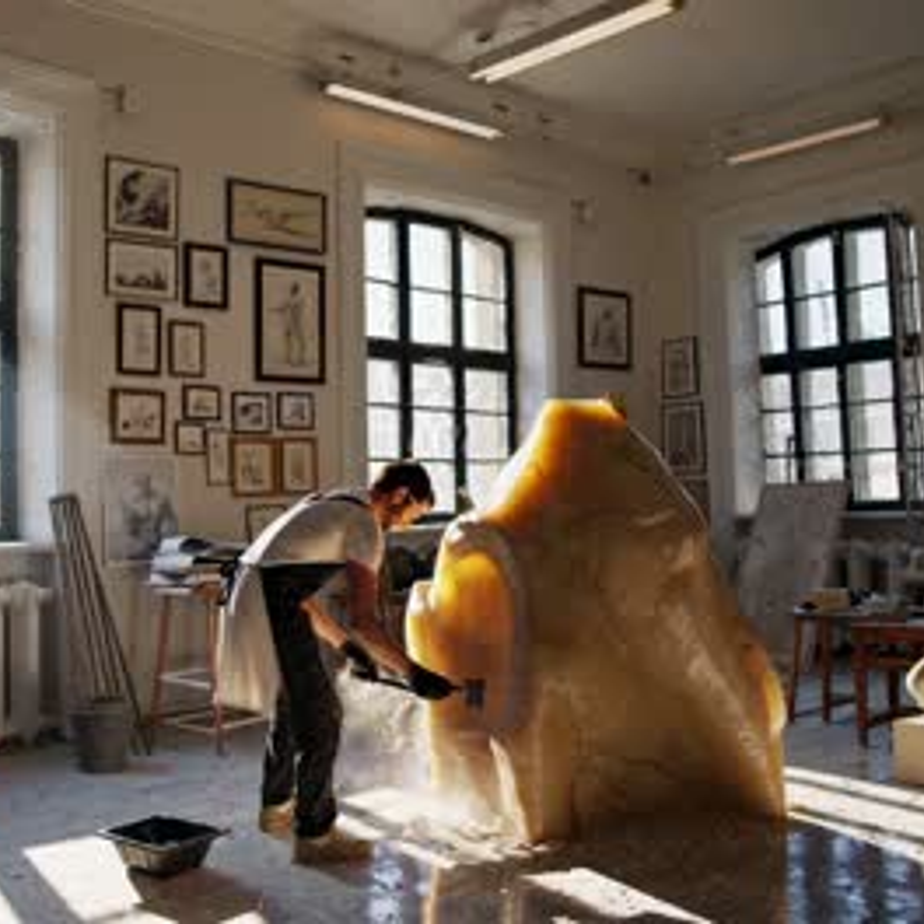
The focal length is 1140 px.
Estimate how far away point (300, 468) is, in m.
6.71
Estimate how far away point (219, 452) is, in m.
6.37
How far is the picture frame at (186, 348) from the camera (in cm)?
625.0
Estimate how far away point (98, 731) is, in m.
5.03
